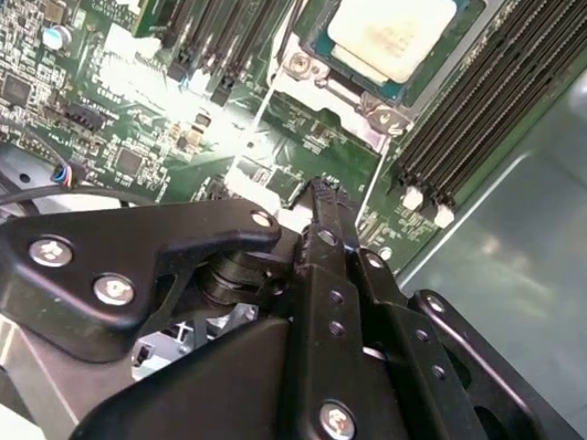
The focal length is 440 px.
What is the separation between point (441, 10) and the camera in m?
0.183

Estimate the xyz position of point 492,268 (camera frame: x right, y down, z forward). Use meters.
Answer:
(0.091, 0.022, 0.199)

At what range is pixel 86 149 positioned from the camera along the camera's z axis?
220 mm

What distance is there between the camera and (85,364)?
0.066 metres

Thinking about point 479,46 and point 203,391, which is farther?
point 479,46

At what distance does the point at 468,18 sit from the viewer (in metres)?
0.189

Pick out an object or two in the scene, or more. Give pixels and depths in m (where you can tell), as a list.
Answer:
- silvery cpu cover (394, 20): 0.184 m
- thin wire lever (261, 107)

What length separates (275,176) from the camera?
22.8 cm

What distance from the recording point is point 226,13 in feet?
0.610

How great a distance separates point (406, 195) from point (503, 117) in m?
0.058

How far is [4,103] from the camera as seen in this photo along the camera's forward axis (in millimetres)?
208

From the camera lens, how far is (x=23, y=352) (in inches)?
2.57

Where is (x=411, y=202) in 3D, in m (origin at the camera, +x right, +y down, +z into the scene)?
(0.058, -0.008, 0.216)

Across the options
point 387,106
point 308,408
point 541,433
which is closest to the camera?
point 308,408

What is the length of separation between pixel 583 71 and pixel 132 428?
9.21 inches

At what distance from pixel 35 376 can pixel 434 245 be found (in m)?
0.215

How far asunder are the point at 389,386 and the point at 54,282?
0.062 m

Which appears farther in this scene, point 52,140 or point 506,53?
point 52,140
